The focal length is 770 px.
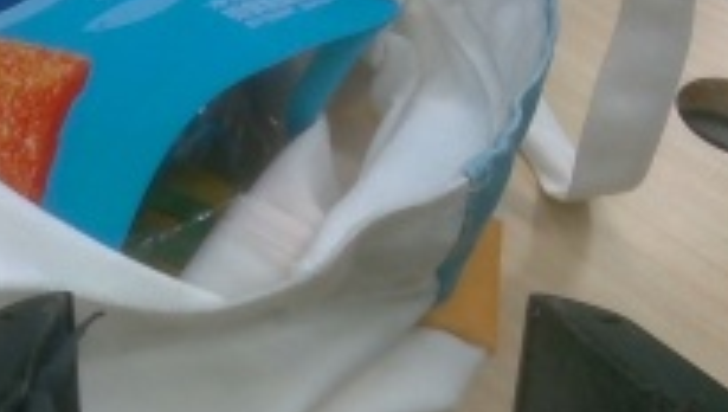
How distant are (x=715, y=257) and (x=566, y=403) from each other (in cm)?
22.7

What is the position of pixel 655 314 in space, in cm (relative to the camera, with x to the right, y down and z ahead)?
(9.6, 3.7, 27.7)

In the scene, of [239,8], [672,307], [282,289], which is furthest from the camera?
[672,307]

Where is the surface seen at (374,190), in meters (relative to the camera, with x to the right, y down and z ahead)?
(0.002, -0.004, 0.201)

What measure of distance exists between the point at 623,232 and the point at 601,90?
0.06 metres

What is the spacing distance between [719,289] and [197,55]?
0.663 ft

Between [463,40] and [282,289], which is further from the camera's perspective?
[463,40]

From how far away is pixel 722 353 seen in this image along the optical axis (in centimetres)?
27.1

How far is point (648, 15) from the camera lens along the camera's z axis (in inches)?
10.23

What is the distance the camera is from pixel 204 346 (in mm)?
147

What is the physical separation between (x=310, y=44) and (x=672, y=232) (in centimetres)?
17.2

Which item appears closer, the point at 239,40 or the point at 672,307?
the point at 239,40

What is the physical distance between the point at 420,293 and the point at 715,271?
0.549 ft

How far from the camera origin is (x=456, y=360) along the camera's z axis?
0.592 ft

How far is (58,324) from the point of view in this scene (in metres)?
0.09

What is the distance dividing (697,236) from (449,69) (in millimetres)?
126

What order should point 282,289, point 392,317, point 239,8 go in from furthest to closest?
point 239,8, point 392,317, point 282,289

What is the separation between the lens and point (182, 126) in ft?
0.54

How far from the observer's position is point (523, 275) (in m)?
0.28

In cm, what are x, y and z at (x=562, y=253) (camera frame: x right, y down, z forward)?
(6.8, 1.8, 28.8)

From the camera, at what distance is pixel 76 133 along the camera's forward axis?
0.17m

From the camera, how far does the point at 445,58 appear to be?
24.0 cm

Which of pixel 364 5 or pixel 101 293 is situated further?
pixel 364 5
